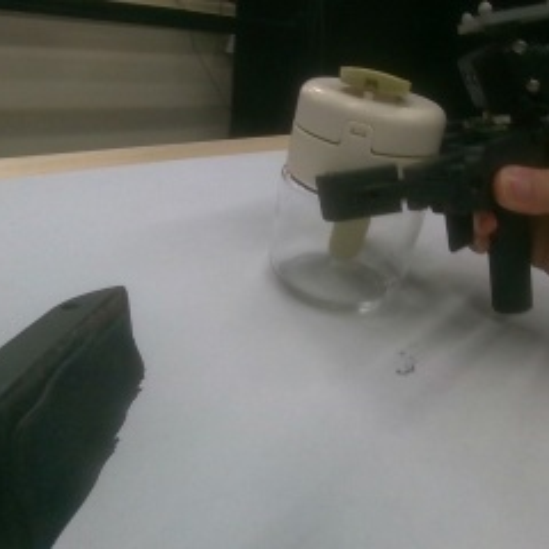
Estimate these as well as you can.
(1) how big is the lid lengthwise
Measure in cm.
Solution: 7.3 cm
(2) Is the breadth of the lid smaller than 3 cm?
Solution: no
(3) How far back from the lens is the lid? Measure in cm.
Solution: 23.0 cm
